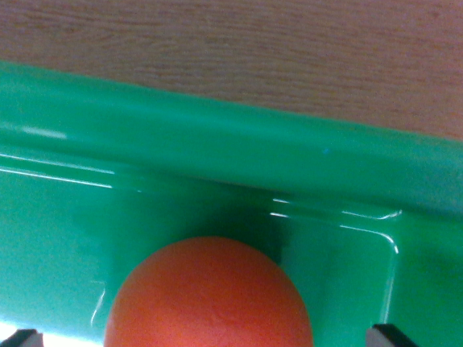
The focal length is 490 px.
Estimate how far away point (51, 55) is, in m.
0.205
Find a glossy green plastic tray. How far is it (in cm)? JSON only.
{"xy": [189, 135], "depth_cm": 7.9}
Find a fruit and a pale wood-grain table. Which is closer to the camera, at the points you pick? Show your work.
Fruit: pixel (207, 296), depth ≈ 15.0 cm
Pale wood-grain table: pixel (213, 27), depth ≈ 20.6 cm
Comparison: 15.0 < 20.6
Answer: fruit
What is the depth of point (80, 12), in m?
0.203
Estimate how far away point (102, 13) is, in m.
0.204
